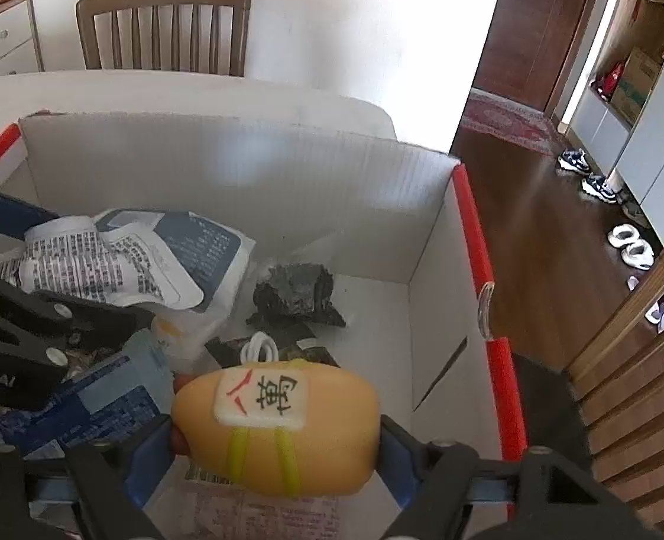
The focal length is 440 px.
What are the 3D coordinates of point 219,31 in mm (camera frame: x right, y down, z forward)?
(-268, -626, 999)

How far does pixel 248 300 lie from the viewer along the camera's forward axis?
25.8 cm

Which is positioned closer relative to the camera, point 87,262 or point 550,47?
point 87,262

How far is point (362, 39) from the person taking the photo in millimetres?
1046

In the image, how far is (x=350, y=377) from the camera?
0.128m

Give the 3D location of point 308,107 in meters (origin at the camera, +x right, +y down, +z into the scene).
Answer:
(-0.023, -0.186, 0.479)

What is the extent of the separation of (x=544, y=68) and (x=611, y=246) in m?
1.371

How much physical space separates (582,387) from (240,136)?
2.298ft

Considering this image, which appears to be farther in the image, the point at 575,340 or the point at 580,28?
the point at 580,28

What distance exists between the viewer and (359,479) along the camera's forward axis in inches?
4.57

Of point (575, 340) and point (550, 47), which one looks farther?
point (550, 47)

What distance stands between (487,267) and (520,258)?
1.530 meters

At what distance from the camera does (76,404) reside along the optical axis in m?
0.162

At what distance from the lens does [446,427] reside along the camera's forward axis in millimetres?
190

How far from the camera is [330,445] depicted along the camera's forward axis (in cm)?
11.3

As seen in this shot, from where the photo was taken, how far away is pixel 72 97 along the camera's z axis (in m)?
0.448

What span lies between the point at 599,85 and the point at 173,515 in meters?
2.864

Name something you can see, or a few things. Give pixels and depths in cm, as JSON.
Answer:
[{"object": "box", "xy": [236, 158], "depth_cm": 24.4}, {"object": "yellow toy", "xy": [284, 424], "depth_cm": 11.2}]
